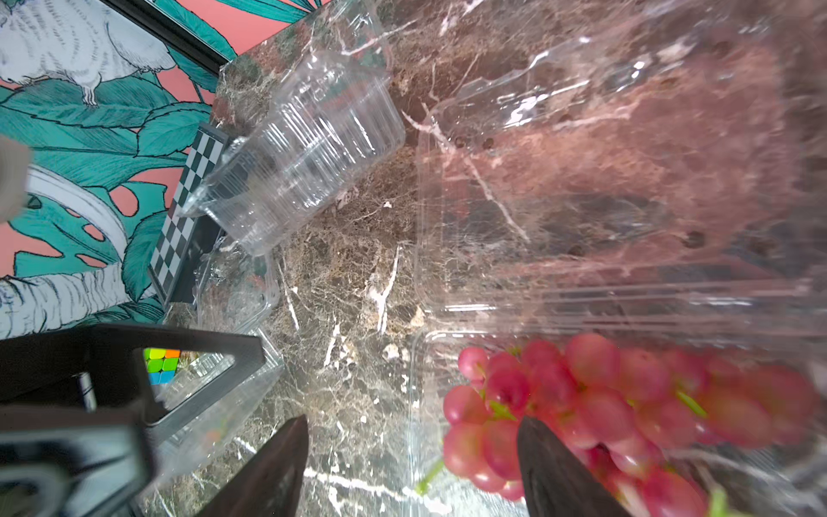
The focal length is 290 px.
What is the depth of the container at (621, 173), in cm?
17.3
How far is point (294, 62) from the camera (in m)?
0.400
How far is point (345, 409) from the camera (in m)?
0.257
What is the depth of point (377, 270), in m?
0.262
